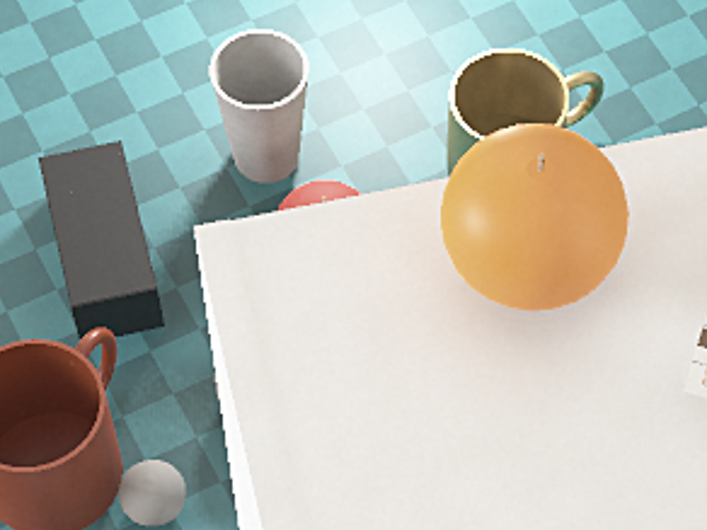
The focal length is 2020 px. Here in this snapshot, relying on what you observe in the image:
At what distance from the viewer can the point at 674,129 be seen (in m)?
1.474

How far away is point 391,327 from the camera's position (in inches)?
35.38

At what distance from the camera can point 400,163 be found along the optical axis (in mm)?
1460

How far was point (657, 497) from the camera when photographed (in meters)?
0.855

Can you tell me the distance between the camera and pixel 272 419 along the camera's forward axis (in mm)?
876
